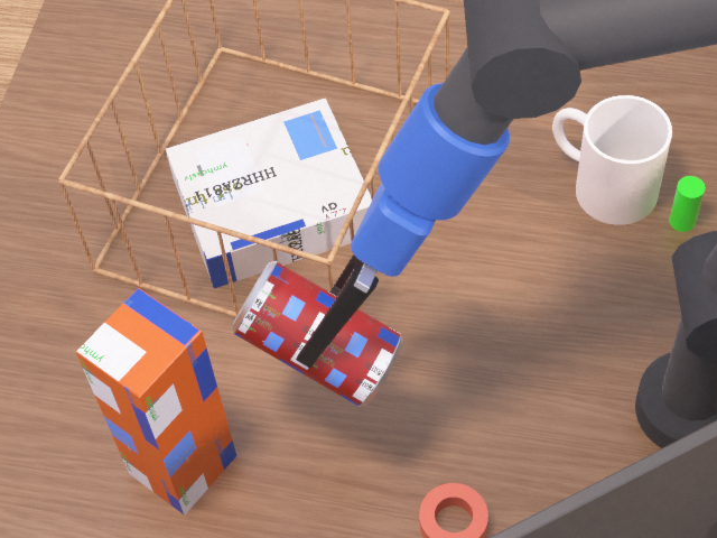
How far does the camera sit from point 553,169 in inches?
54.81

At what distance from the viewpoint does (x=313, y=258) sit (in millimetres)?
1172

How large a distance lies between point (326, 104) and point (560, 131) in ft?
0.748

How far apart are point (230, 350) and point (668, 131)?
17.55 inches

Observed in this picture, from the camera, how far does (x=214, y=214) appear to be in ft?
4.332

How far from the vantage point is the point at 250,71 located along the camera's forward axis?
1.480 metres

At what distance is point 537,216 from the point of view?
136.3 cm

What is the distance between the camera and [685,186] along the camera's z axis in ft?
4.286

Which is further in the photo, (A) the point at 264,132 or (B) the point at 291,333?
(A) the point at 264,132

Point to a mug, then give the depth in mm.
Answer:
(622,139), 1365 mm

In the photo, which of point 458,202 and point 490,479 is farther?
point 490,479

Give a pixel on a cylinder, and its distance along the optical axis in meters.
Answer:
(687, 203), 1.308 meters

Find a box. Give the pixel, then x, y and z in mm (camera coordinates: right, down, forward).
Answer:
(269, 188), at (-84, -76, 1334)

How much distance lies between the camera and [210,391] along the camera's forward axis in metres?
1.125

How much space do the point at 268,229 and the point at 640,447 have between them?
1.268 ft

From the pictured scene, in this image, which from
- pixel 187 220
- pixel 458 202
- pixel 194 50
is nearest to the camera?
pixel 458 202

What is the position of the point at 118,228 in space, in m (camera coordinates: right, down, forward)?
(-0.234, -0.040, 1.372)

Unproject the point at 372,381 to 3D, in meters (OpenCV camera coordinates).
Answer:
(0.011, 0.086, 1.086)

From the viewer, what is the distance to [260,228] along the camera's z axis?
4.297 feet

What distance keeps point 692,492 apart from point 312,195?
22.53 inches
